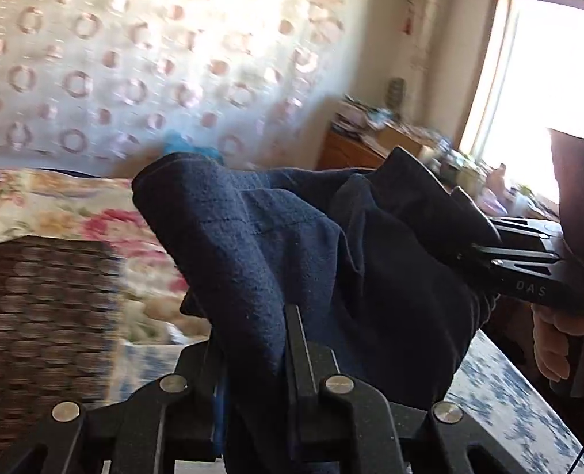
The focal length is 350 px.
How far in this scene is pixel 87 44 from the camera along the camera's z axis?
1.364 metres

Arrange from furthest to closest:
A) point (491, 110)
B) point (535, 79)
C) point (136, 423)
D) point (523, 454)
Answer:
1. point (491, 110)
2. point (535, 79)
3. point (523, 454)
4. point (136, 423)

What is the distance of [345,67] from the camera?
1.968m

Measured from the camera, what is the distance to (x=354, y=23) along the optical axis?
1783 millimetres

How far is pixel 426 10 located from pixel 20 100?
243.0 cm

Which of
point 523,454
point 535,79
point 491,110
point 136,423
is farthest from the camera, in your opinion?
point 491,110

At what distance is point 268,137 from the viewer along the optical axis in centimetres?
205.8

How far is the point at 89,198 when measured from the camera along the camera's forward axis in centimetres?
86.7

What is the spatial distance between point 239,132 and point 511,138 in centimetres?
160.0

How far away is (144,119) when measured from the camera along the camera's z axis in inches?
68.54

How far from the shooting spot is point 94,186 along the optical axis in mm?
920

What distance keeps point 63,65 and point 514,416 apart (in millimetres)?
2095

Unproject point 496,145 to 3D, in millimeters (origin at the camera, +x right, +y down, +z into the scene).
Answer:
(1236, -529, 1834)

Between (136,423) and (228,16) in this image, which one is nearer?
(136,423)

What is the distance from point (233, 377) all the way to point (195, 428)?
24mm

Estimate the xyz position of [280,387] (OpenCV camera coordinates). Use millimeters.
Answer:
(-2, 40, 88)

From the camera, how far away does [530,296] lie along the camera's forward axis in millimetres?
189

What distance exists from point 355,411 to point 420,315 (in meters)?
0.097

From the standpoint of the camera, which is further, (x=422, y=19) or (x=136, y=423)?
(x=422, y=19)

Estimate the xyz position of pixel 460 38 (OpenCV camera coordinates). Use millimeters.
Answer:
(1099, -1234, 1832)

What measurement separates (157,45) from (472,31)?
184.0 cm

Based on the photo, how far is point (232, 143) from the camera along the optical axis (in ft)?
6.582

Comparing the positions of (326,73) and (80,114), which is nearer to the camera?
(80,114)
